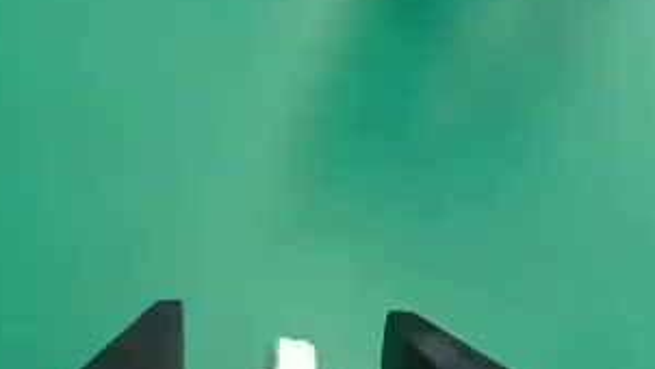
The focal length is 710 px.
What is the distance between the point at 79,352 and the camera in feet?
0.66

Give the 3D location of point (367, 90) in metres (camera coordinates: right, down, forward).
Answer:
(0.015, -0.039, 0.298)

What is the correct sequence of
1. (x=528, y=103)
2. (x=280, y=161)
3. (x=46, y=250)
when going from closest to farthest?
(x=46, y=250) → (x=280, y=161) → (x=528, y=103)

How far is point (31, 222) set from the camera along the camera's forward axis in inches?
8.67

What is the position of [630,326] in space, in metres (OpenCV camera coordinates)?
(0.108, 0.052, 0.271)

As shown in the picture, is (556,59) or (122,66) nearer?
(122,66)

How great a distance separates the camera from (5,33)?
0.850 ft

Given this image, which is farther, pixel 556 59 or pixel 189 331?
pixel 556 59

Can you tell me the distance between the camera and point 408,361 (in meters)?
0.09

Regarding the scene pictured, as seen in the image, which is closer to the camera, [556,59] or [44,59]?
[44,59]

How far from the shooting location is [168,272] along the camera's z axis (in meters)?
0.23

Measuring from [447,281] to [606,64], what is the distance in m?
0.15

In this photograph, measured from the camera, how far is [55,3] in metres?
0.27

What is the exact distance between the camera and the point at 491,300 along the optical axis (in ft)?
0.85

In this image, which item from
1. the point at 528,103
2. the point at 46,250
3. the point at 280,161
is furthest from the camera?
the point at 528,103

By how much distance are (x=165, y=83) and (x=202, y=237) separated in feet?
0.22

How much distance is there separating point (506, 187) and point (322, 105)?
0.08 m

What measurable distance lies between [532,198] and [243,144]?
116 millimetres

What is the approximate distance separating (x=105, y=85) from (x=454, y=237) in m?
0.14

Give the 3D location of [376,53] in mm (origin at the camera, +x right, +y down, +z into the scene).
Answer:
(19, -56, 311)

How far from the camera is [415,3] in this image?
33.6 cm

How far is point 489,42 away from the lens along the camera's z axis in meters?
0.34

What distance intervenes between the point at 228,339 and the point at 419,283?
7.3 cm
